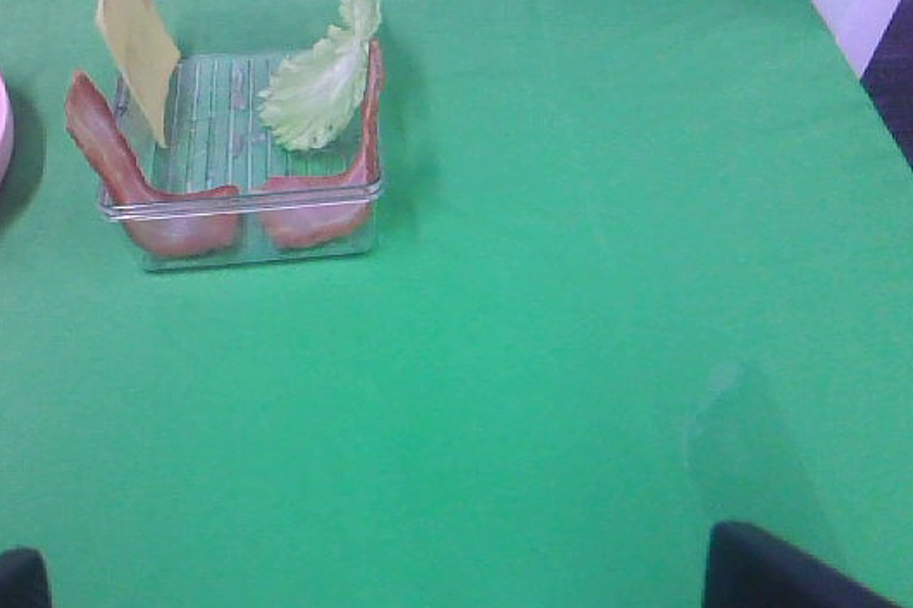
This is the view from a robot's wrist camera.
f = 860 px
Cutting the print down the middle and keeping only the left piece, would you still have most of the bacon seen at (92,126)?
yes
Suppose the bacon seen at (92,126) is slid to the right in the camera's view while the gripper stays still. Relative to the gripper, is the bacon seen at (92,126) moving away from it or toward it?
toward it
